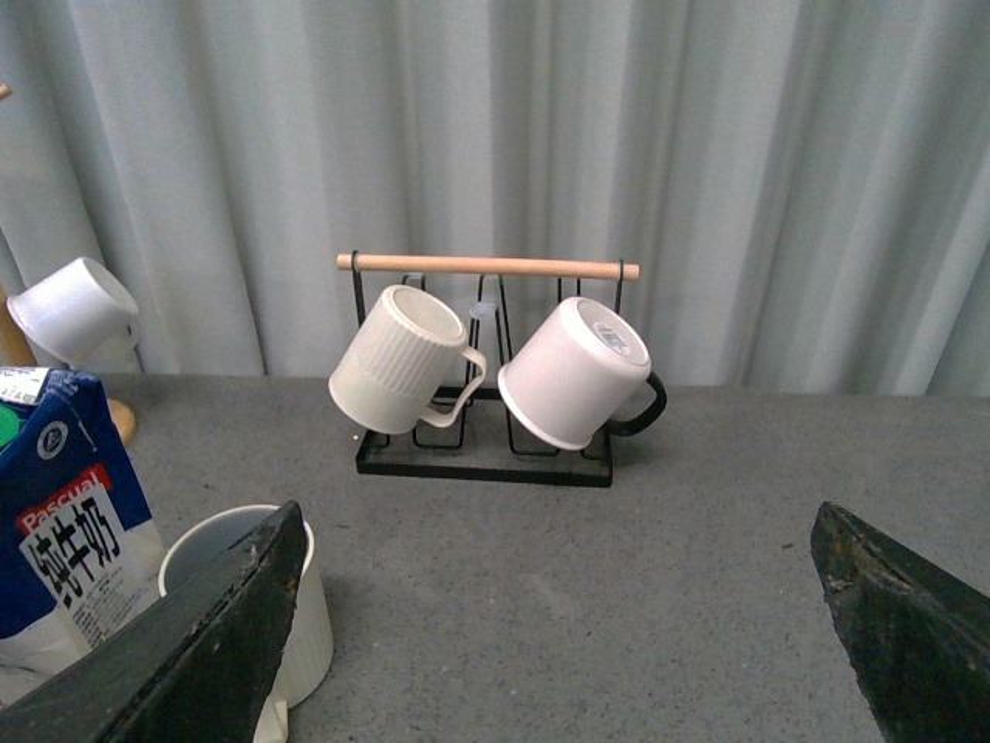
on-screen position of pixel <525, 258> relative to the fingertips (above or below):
above
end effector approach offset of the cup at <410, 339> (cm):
33.4
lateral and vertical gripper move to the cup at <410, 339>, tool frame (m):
left by 0.072; down by 0.134
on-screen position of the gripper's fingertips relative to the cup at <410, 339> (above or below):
below
